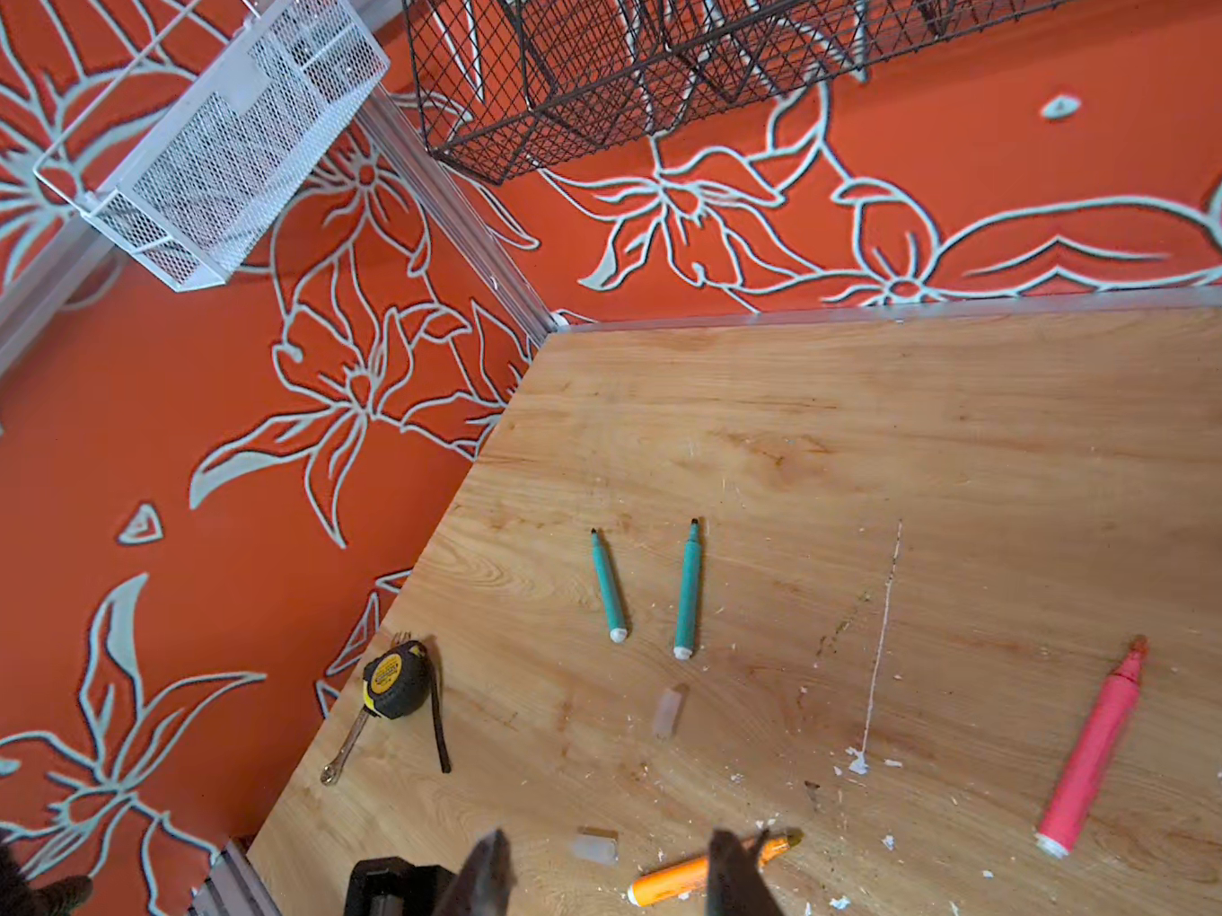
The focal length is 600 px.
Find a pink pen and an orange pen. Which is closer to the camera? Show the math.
Pink pen: at (1083, 774), depth ≈ 32.1 cm
Orange pen: at (681, 879), depth ≈ 40.4 cm
Compare the depths: 32.1 < 40.4
Closer: pink pen
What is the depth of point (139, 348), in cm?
57.3
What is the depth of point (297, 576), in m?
0.71
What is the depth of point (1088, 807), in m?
0.32
